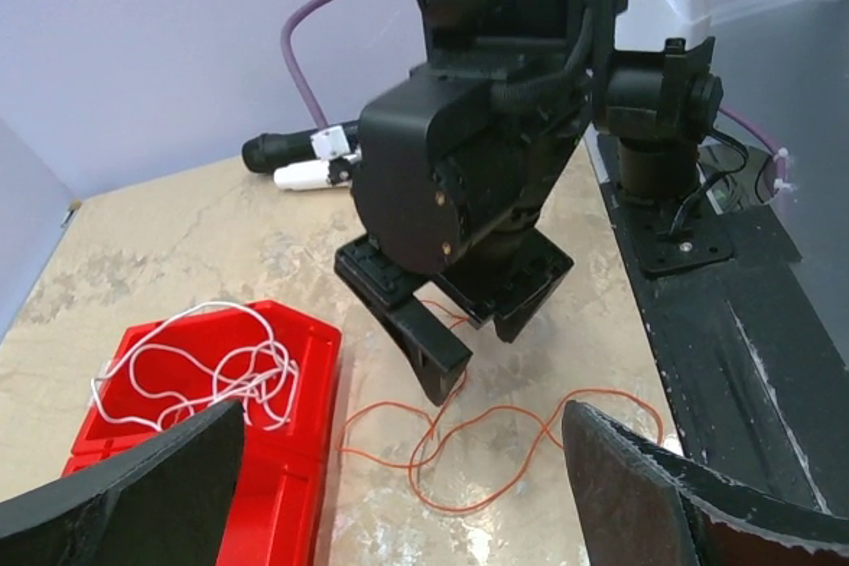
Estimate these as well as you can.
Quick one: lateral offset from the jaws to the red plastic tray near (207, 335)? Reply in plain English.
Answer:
From here, 7.1 in to the left.
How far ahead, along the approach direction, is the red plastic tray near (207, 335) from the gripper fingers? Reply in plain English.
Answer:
About 9.1 in along the axis.
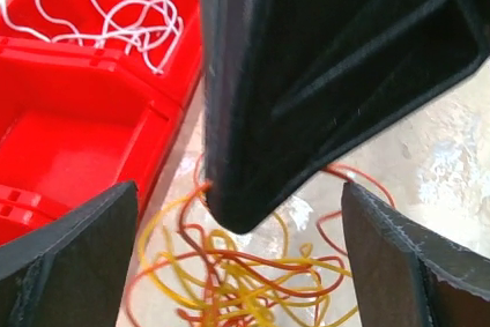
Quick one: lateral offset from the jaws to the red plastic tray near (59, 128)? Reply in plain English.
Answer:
From here, 6.8 in to the left.
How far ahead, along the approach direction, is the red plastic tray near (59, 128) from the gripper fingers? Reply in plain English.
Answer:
About 7.3 in along the axis.
